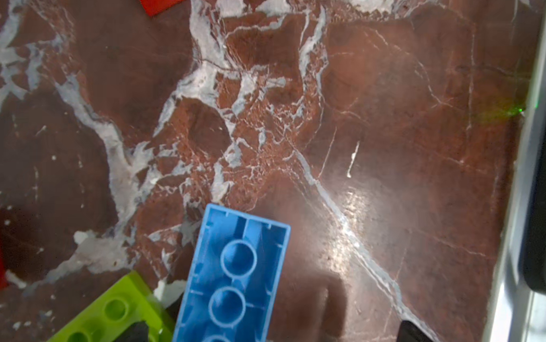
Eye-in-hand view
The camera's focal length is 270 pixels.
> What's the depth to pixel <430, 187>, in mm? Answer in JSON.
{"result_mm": 134}
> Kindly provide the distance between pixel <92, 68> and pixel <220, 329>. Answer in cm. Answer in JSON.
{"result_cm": 11.6}
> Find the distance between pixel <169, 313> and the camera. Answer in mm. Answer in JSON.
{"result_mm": 113}
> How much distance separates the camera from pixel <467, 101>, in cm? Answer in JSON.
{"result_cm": 14.2}
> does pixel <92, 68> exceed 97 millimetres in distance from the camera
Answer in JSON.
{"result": true}
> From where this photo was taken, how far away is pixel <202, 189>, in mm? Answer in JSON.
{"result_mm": 120}
